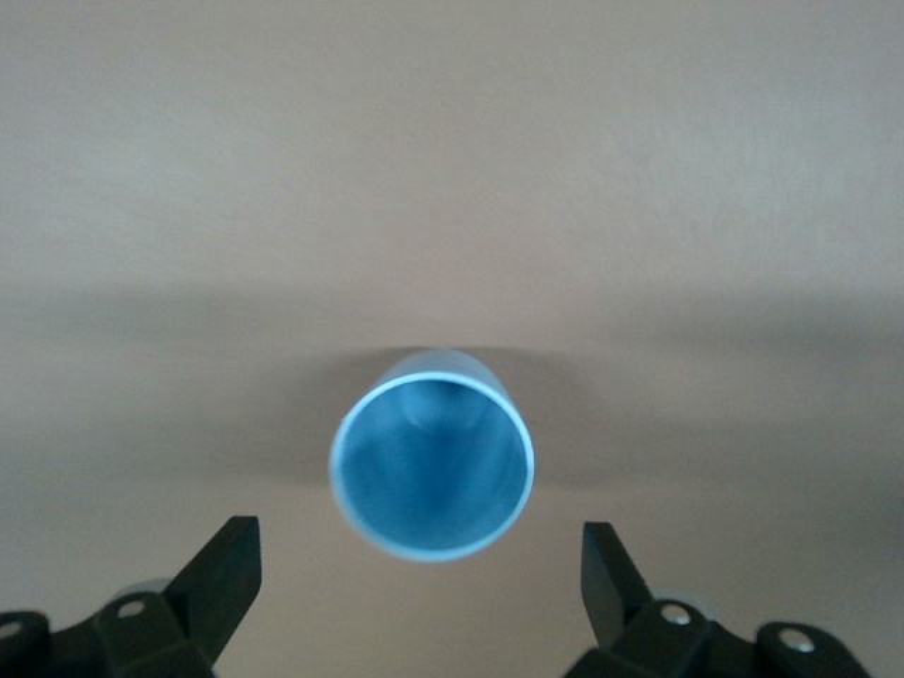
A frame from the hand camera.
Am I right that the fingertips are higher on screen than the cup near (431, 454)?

No.

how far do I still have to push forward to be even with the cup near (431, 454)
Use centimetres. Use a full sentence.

To be level with the cup near (431, 454), the gripper must still advance 12.9 cm.

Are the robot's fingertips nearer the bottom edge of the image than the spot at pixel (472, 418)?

Yes.

